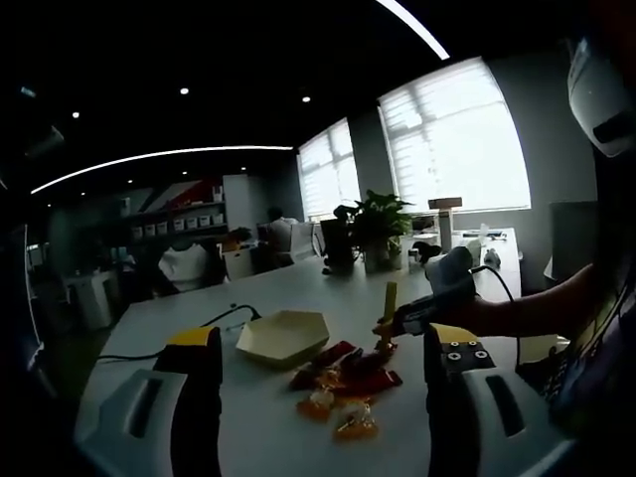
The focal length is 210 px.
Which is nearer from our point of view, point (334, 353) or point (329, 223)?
point (334, 353)

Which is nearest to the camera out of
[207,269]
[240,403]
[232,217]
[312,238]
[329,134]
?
[240,403]

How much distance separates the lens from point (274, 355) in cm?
36.6

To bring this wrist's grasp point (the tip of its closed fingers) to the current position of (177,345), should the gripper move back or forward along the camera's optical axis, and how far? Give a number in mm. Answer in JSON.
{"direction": "back", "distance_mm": 50}

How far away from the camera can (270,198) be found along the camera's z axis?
17.453 feet

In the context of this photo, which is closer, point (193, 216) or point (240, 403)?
point (240, 403)

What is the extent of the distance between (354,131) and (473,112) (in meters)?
1.86

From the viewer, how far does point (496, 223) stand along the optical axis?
1630mm

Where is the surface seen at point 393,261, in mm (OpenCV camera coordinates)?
(302, 112, 874)

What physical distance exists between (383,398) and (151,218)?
5.37 meters

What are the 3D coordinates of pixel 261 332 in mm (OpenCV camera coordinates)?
(-152, 237, 460)

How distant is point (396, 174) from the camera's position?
8.418 ft

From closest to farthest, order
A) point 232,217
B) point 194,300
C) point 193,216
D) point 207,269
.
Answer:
point 194,300 < point 207,269 < point 193,216 < point 232,217

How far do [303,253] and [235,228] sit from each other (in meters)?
2.81

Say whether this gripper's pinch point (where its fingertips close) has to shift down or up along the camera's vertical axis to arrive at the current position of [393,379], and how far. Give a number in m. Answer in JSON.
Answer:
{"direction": "down", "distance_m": 0.165}

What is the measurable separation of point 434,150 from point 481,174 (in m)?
0.64

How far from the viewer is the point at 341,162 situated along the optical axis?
3378 millimetres

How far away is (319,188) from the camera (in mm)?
3938

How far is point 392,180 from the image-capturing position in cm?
260.5

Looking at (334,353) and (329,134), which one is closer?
(334,353)

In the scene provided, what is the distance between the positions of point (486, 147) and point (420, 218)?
3.732ft

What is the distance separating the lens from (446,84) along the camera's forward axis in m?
1.64

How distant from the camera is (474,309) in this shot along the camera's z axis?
228 millimetres

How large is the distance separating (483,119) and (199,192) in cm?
558.3

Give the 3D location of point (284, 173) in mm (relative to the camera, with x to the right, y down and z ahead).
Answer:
(-957, -1537, 4908)

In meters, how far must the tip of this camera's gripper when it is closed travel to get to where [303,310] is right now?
0.50

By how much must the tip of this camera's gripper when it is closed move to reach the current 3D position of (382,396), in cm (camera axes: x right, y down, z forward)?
(8.6, 17.9, 10.2)
